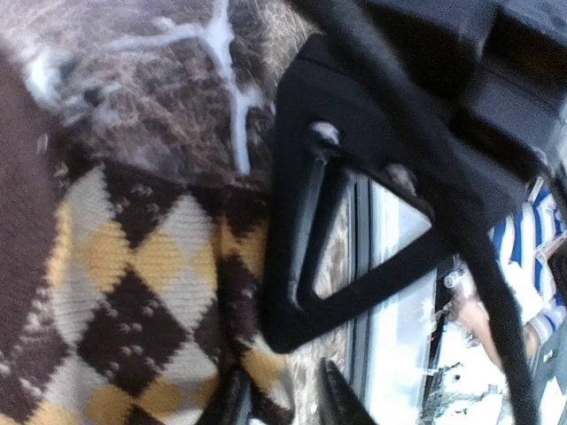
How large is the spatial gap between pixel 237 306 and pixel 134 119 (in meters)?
0.059

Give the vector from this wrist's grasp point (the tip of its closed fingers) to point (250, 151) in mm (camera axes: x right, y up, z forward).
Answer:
(-12, 77, 17)

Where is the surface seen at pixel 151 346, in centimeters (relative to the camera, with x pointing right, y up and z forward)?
(-3.0, -3.2, 6.4)

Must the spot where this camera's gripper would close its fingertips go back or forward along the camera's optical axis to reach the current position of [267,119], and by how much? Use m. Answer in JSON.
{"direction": "forward", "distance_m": 0.026}

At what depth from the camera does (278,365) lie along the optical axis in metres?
0.086

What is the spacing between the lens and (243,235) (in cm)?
8.8

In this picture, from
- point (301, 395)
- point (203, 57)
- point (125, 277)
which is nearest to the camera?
point (125, 277)

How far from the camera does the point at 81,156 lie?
2.31 inches

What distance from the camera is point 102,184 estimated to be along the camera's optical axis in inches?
2.43

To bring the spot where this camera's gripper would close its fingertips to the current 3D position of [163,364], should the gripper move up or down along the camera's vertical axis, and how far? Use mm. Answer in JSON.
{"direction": "up", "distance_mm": 17}

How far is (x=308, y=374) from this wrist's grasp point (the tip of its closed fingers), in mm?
58

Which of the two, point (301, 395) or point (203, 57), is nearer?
point (203, 57)

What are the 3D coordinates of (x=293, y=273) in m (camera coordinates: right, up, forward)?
(0.005, -0.017, 0.088)

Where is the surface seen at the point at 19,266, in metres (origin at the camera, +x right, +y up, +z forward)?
(-0.051, -0.010, 0.045)

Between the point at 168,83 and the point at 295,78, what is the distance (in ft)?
0.119

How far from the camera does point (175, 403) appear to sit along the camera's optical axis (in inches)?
2.60

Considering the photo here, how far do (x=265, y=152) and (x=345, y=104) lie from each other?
0.053 meters

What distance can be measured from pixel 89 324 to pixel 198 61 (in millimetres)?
82

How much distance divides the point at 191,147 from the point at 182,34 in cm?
3.7

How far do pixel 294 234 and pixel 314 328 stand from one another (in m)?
0.027

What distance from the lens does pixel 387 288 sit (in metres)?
0.069

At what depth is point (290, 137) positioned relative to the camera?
8.0 centimetres

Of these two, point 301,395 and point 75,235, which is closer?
point 75,235

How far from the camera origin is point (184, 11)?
82 mm

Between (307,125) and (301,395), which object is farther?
(301,395)

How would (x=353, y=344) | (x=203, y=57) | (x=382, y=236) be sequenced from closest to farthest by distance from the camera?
(x=203, y=57) < (x=353, y=344) < (x=382, y=236)

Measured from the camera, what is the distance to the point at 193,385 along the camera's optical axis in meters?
0.070
